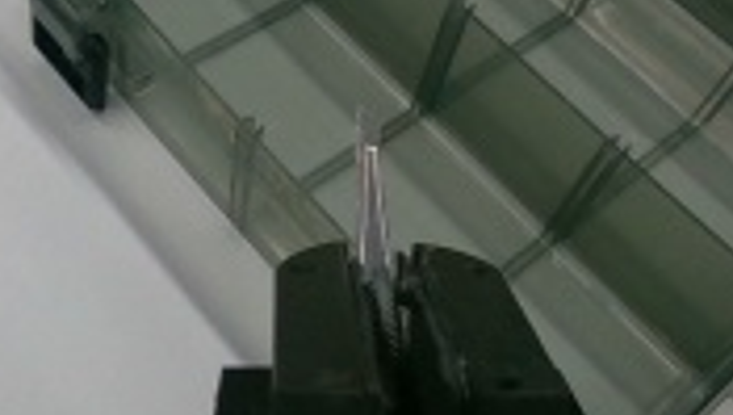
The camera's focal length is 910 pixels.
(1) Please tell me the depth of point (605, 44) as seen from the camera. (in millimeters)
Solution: 271 mm
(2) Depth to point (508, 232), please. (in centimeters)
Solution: 23 cm
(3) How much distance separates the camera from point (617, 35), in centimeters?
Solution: 27 cm
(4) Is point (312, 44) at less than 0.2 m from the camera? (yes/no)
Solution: no
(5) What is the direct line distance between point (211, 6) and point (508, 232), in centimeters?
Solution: 10 cm
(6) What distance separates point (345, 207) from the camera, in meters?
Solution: 0.23 m
